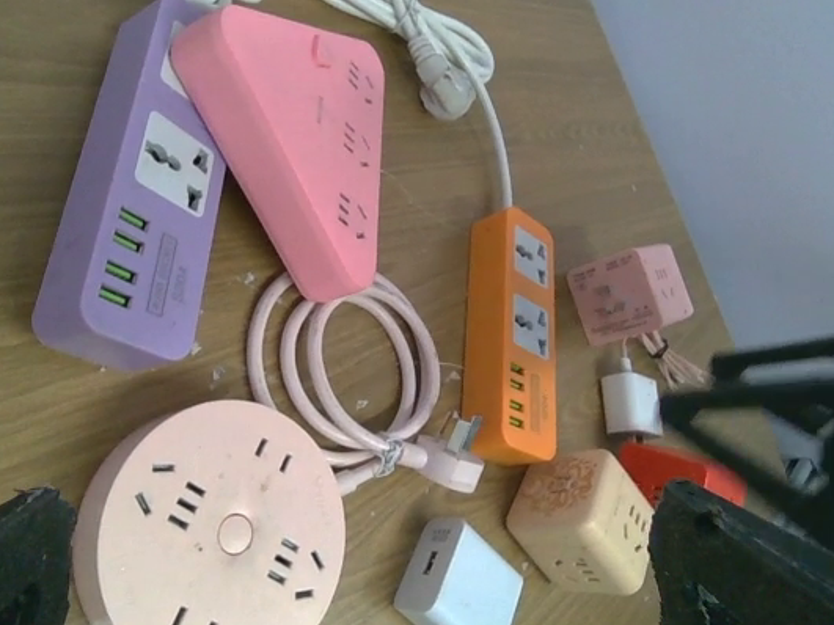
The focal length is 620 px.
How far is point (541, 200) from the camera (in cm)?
48.4
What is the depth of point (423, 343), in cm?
34.0
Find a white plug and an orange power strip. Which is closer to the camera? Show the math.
White plug: at (460, 592), depth: about 28.5 cm
Orange power strip: at (509, 377), depth: about 34.6 cm
Compare the depths: 28.5 < 34.6
Answer: white plug
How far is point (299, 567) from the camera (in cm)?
23.8
